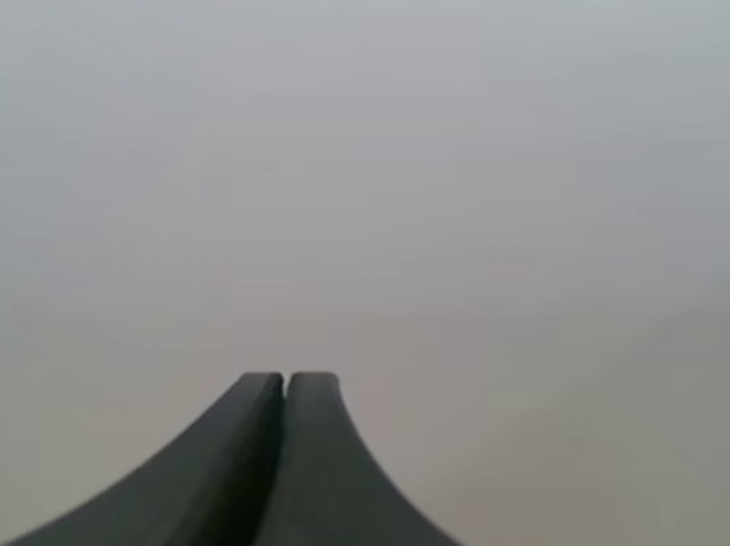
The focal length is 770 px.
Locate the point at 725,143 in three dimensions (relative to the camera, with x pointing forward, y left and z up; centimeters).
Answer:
(55.2, -26.4, 9.5)

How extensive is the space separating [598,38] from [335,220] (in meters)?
0.228

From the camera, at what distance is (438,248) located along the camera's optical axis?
572 mm

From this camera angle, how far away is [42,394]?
0.601m

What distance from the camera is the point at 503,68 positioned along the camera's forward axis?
53.3 centimetres

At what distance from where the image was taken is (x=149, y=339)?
1.933 feet

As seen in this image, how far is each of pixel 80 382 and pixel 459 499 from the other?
312mm

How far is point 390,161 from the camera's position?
55.1 cm

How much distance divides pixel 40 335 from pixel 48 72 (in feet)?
0.650

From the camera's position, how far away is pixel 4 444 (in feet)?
2.011

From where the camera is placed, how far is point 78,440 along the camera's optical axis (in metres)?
0.613

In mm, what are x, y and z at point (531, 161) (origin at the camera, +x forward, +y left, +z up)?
(553, -121, 82)

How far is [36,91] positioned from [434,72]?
0.916 feet

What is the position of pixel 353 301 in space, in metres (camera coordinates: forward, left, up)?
(0.583, 0.009, -0.021)

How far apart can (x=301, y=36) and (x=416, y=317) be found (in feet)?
0.733

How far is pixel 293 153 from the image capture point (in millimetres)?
549

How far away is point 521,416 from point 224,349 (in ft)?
0.775

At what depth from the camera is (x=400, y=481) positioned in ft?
2.047
